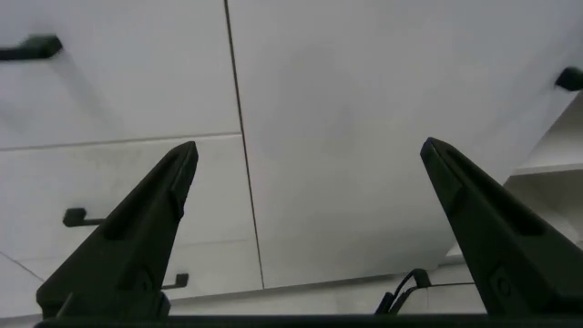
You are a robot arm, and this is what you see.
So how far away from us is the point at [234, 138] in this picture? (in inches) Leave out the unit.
13.0
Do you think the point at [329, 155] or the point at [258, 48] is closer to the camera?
point at [258, 48]
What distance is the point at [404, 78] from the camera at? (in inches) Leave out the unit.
12.0
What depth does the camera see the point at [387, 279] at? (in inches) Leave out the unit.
28.5
